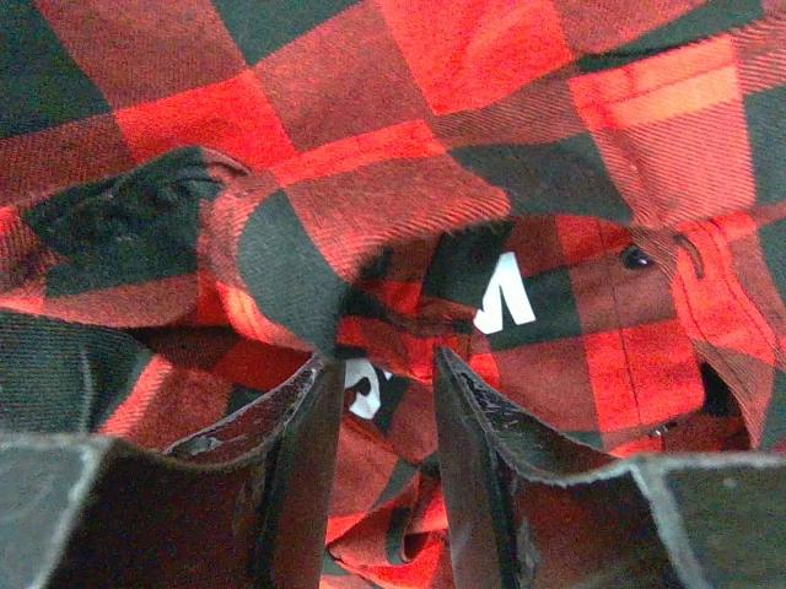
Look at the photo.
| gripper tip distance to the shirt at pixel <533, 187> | 2.8 inches |
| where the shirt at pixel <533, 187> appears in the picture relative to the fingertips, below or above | above |
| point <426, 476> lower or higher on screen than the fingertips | lower |
